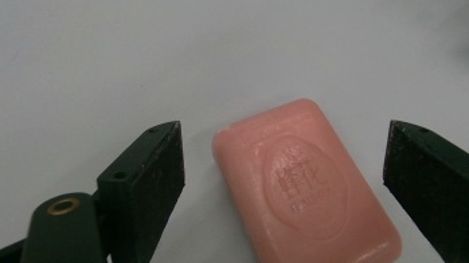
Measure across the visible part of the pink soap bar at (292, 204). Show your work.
Physical size ≈ 5.0 cm
Endpoints: (244, 224), (362, 175)
Apparent size = sqrt((362 - 244)^2 + (224 - 175)^2) = 128 px
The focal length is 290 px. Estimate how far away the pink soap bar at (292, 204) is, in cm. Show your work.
Distance from the camera = focal length * physical size / apparent size = 290 * 5.0 / 128 = 11.3 cm
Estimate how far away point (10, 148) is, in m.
0.146
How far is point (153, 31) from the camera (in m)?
0.185
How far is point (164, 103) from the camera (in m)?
0.161
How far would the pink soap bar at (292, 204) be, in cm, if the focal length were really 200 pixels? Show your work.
Distance from the camera = focal length * physical size / apparent size = 200 * 5.0 / 128 = 7.8 cm
